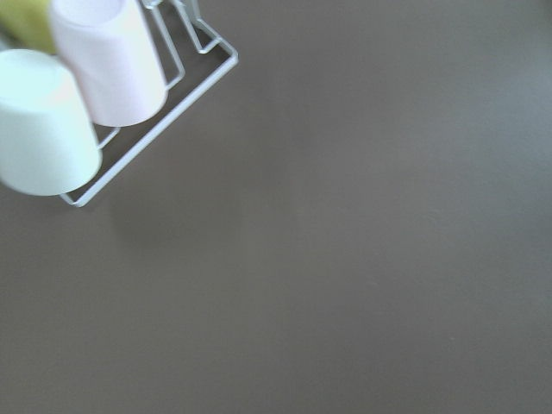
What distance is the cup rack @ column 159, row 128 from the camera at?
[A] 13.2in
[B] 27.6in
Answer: [A]
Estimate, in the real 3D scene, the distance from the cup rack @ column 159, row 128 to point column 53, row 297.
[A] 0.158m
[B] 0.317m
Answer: [A]
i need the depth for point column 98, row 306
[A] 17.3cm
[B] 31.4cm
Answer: [B]
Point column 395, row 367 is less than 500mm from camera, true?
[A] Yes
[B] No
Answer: [A]
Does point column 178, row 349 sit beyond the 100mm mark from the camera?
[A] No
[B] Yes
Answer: [B]
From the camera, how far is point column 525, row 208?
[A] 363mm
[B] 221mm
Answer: [A]
